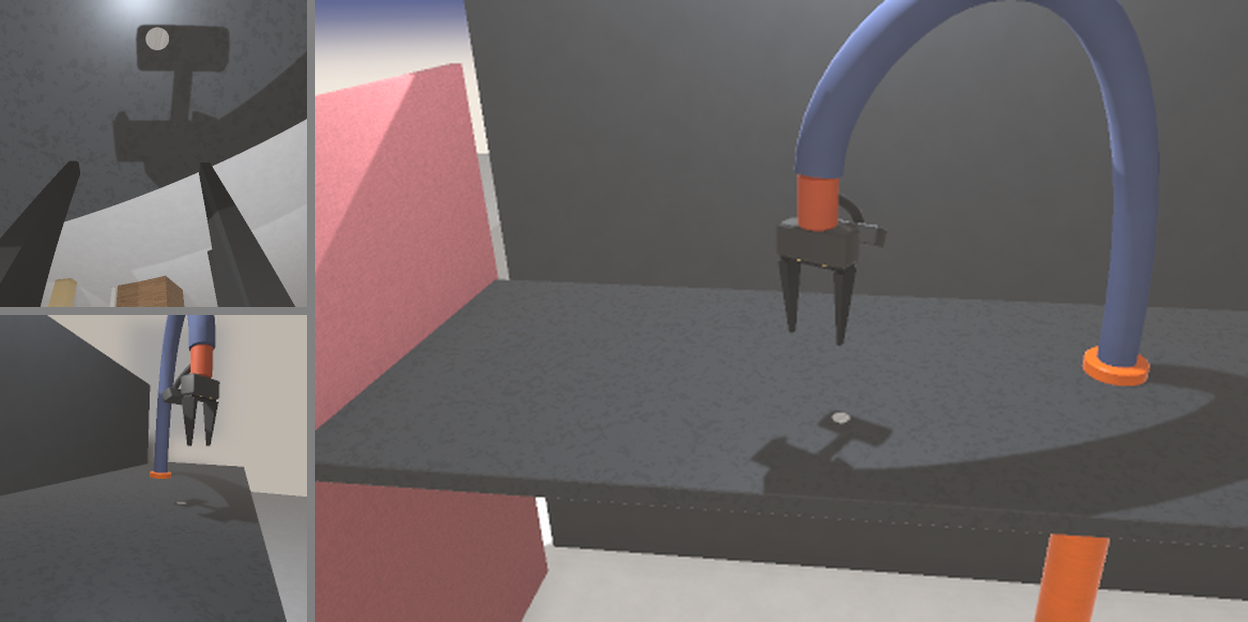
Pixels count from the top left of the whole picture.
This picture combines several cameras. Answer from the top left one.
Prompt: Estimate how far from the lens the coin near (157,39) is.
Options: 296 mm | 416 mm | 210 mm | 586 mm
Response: 210 mm

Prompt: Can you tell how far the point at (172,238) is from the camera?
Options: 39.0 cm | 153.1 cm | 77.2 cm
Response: 153.1 cm

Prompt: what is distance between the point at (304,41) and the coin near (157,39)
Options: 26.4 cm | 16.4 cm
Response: 16.4 cm

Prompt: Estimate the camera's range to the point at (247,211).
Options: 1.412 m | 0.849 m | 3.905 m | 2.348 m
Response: 1.412 m

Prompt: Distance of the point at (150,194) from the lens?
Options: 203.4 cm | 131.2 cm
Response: 131.2 cm

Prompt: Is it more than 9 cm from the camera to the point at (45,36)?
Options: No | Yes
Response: Yes

